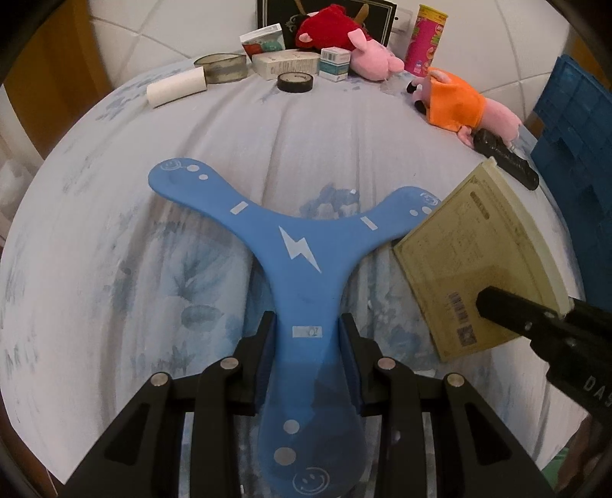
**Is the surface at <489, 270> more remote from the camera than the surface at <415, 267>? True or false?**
false

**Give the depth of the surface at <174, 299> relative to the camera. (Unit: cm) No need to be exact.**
15

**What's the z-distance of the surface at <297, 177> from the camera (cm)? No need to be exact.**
21

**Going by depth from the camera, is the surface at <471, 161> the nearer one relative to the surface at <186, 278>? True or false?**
false

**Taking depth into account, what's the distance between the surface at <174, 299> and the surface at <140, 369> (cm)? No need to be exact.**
6

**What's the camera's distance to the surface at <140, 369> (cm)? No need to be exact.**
13

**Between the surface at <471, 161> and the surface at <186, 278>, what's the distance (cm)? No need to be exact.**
37

